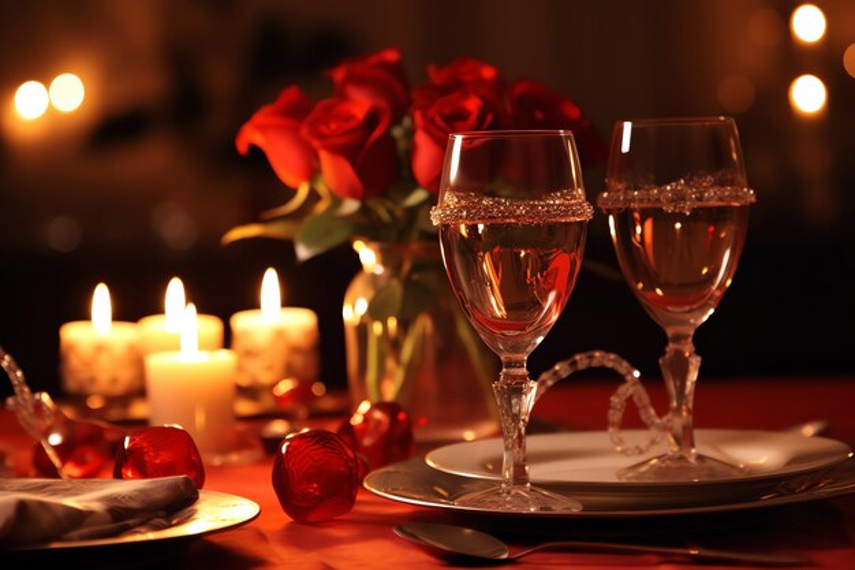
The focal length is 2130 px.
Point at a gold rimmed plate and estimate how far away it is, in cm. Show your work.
Pixel: (180, 528)
Endpoints: (14, 550), (257, 506)
Size in pixels = √((257 − 14)² + (550 − 506)²) = 247 px
Real size ≈ 12.4 cm
Depth = focal length × real size / size in pixels = 2130 × 12.4 / 247 = 106.9 cm
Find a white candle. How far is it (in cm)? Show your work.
Pixel: (193, 388)
Endpoints: (187, 305), (213, 451)
Size in pixels = √((213 − 187)² + (451 − 305)²) = 148 px
Real size ≈ 9.9 cm
Depth = focal length × real size / size in pixels = 2130 × 9.9 / 148 = 142.5 cm
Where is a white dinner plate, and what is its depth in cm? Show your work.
Pixel: (607, 462)
Endpoints: (426, 458), (848, 454)
Size in pixels = √((848 − 426)² + (458 − 454)²) = 422 px
Real size ≈ 24.0 cm
Depth = focal length × real size / size in pixels = 2130 × 24.0 / 422 = 121.1 cm
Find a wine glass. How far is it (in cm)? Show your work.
Pixel: (514, 271)
Endpoints: (511, 131), (516, 511)
Size in pixels = √((516 − 511)² + (511 − 131)²) = 380 px
Real size ≈ 19.6 cm
Depth = focal length × real size / size in pixels = 2130 × 19.6 / 380 = 109.9 cm
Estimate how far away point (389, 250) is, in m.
1.415
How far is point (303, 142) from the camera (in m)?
1.418
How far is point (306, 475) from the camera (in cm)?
114.2
